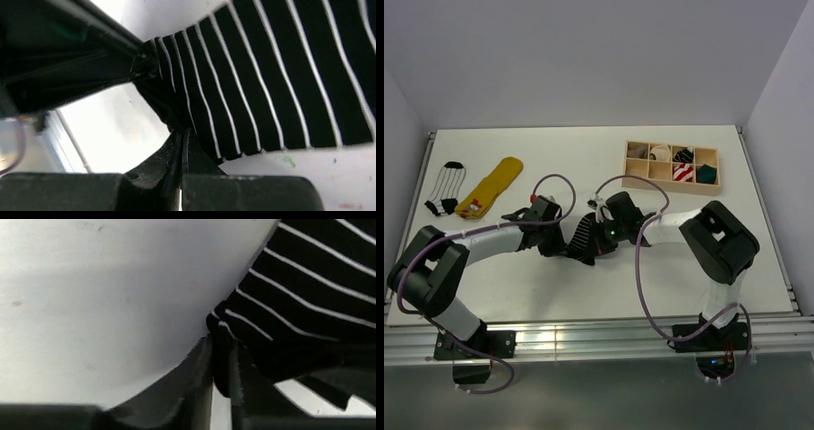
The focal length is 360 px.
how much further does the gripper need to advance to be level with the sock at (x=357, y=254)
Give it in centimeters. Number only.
3.6

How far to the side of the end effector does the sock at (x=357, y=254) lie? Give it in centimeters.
right 5.9

